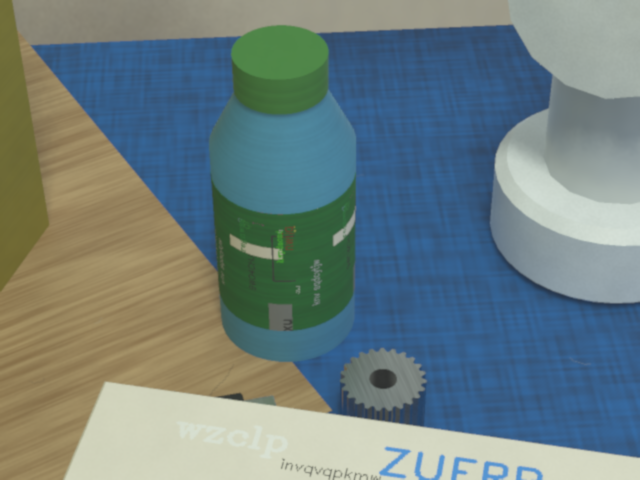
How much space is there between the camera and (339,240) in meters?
0.493

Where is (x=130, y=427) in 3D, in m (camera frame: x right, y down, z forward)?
(-0.053, 0.052, 0.419)

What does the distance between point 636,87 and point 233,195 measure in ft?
0.435

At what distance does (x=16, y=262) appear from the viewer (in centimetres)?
55.3

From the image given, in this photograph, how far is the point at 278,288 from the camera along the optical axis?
0.495 meters

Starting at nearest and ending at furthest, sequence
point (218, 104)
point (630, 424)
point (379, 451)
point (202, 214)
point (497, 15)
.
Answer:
point (379, 451), point (630, 424), point (202, 214), point (218, 104), point (497, 15)

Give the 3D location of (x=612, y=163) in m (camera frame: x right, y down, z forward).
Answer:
(0.100, -0.026, 0.516)

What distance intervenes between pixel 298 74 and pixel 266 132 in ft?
0.072

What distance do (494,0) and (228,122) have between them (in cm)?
50.4

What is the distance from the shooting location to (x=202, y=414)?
0.423 meters

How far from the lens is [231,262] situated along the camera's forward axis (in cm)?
49.8

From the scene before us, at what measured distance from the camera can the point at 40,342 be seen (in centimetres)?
52.6

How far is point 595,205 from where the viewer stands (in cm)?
52.6

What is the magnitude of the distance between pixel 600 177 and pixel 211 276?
145mm

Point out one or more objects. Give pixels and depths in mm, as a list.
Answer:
- gear (383,388): 491 mm

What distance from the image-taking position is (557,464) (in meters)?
0.408

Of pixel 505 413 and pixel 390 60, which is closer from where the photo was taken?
pixel 505 413

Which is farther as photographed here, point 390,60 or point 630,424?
point 390,60
